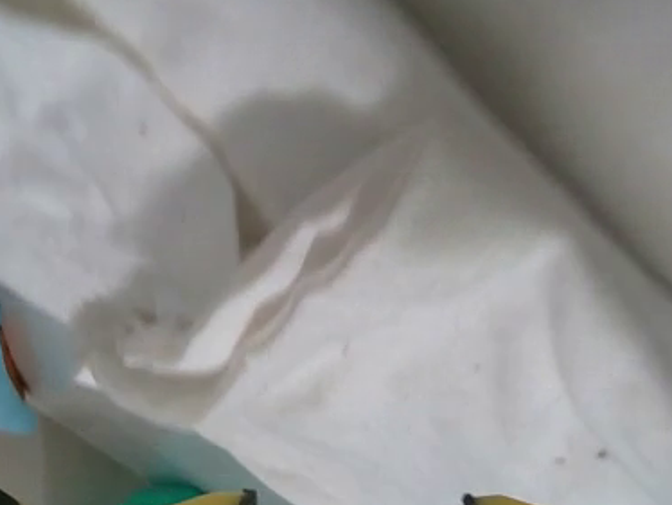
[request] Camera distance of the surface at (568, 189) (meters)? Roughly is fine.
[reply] 0.12 m.
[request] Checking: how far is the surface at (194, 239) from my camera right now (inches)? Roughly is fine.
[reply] 8 in.
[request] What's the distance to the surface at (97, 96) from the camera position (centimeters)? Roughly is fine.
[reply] 17 cm.
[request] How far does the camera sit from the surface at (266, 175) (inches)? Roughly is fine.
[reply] 6 in.
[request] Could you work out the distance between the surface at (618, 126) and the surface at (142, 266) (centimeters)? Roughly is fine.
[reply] 18 cm.
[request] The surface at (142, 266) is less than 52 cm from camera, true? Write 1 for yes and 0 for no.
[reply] 1
